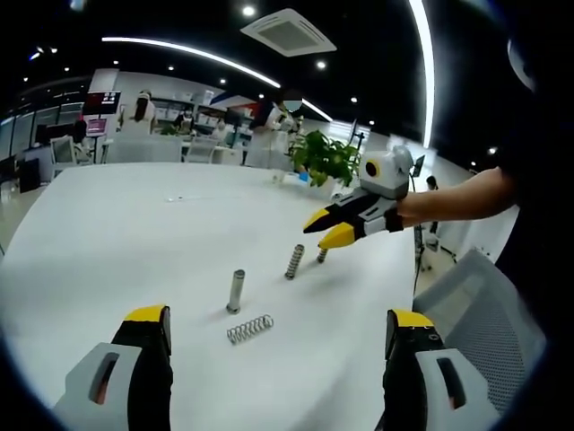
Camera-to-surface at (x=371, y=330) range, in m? 0.21
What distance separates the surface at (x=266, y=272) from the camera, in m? 0.29
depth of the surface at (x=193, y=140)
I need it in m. 2.48
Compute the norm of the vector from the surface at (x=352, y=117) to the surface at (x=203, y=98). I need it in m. 4.06
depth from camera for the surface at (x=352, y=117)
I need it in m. 4.26
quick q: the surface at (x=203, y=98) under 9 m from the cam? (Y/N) Y
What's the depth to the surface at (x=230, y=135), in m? 3.81
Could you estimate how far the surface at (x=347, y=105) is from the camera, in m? 3.86
